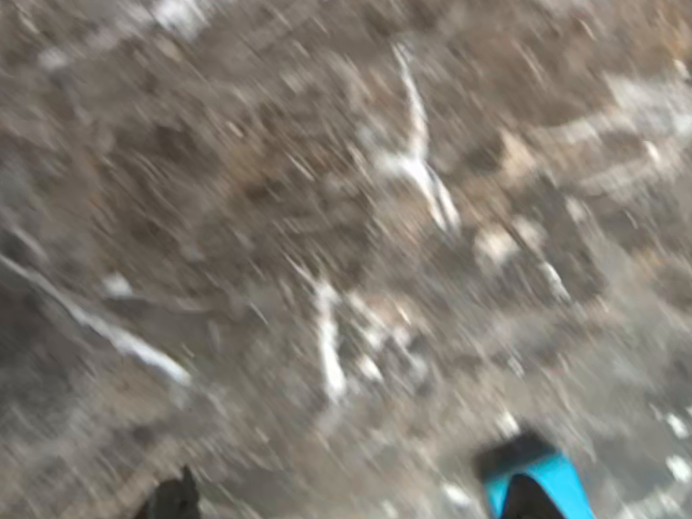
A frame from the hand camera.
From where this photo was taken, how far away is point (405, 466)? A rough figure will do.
230 millimetres.
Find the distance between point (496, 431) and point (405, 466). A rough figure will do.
34 millimetres.
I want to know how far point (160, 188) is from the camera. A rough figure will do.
239 millimetres.
